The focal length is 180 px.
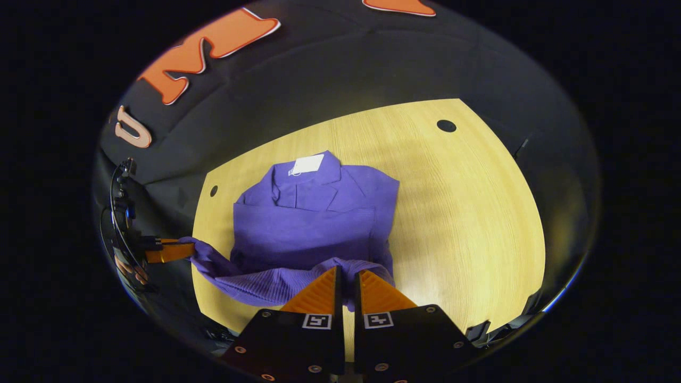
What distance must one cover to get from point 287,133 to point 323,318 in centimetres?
56.2

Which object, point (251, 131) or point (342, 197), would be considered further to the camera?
point (251, 131)

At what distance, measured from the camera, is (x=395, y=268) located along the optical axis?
262mm

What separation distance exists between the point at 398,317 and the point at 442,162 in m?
0.356

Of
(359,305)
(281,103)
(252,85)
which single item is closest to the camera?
(359,305)

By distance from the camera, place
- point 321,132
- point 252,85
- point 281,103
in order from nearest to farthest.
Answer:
point 252,85 → point 281,103 → point 321,132

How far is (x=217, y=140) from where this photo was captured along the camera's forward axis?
16.91 inches

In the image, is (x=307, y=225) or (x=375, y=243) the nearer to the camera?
(x=375, y=243)

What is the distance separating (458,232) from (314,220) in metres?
0.280

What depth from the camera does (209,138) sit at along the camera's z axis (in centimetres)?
40.7

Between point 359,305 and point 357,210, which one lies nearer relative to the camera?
point 359,305

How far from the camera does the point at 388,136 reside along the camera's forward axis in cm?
39.3

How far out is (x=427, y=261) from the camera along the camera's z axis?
0.815ft

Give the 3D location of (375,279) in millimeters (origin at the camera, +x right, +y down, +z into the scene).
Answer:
(26, 71, 115)

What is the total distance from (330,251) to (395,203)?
0.514 feet

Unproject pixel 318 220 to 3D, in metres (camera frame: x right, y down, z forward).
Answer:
(-0.046, 0.054, 0.336)

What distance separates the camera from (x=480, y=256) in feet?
0.703

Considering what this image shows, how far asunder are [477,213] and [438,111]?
0.347 metres

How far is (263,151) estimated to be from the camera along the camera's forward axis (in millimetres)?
525

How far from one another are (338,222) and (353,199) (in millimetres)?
60

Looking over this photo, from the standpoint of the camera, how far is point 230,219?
436mm

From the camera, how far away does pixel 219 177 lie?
562 mm

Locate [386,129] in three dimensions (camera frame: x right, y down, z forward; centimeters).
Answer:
(11.7, -20.0, 40.6)
